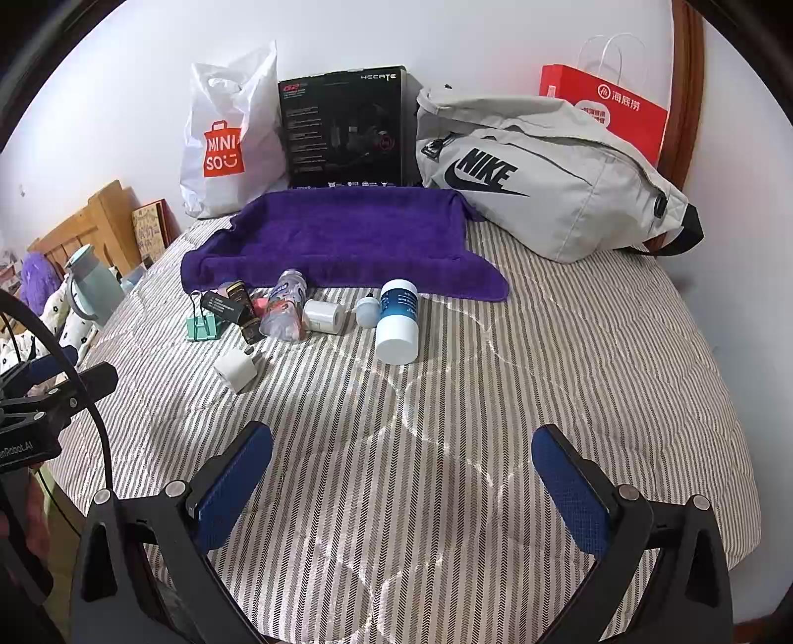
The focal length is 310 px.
<question>Pushing the green binder clip from its right side in the image, would it travel toward the middle or the edge of the photo?</question>
<answer>the edge</answer>
<question>If this photo were flipped top to bottom, would the green binder clip appear to the right or left of the small white bottle seen at 397,327?</question>
<answer>left</answer>
